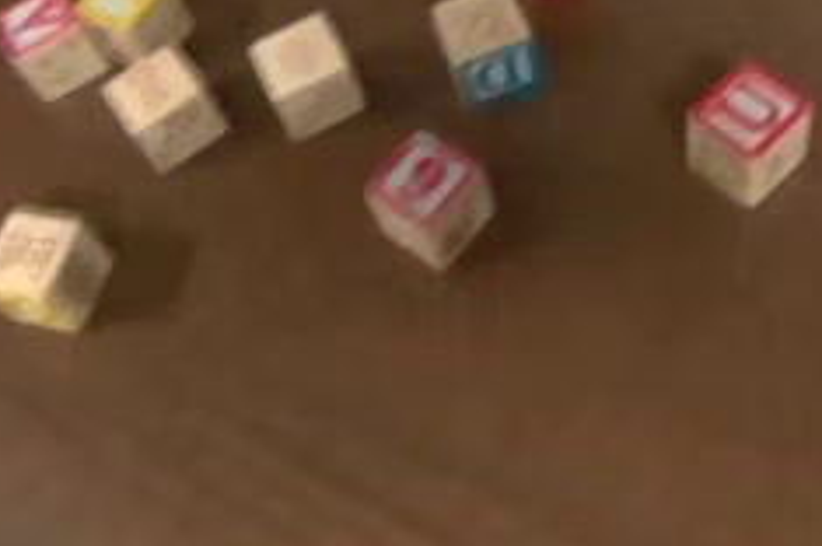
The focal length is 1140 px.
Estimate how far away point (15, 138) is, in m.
0.463
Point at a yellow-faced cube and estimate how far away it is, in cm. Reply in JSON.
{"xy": [40, 278], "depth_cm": 38.8}
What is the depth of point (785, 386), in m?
0.360
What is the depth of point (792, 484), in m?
0.342
